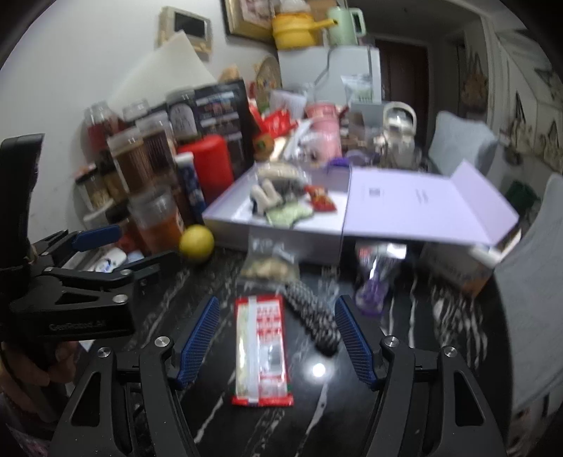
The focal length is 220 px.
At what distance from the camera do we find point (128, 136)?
0.792ft

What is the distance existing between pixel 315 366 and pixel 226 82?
55.1 centimetres

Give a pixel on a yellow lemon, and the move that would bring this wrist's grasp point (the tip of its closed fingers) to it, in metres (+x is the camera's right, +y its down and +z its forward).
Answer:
(196, 243), offset (-0.121, -0.030, 0.179)

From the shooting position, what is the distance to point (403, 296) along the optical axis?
243 millimetres

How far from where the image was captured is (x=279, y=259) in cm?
27.9

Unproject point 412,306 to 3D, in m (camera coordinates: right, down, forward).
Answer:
(0.174, 0.085, 0.230)

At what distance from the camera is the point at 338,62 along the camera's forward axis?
0.747 m

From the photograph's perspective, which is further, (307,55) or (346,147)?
(307,55)

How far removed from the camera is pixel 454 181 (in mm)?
313

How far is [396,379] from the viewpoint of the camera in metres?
0.056

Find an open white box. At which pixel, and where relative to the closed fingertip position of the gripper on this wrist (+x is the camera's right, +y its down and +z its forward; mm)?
(282, 232), offset (5, -46, 167)

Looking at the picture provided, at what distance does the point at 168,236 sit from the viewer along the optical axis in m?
0.328

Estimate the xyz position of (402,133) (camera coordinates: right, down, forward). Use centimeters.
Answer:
(31.8, -26.9, 43.4)

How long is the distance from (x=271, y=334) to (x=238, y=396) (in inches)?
3.09

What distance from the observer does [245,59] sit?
2.350ft

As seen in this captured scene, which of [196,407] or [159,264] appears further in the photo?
[196,407]

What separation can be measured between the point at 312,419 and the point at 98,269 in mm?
377

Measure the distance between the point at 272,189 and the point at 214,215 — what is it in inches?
4.54

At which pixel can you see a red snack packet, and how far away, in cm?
(264, 352), 20.6 cm

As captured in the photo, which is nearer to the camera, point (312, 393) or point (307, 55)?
point (312, 393)
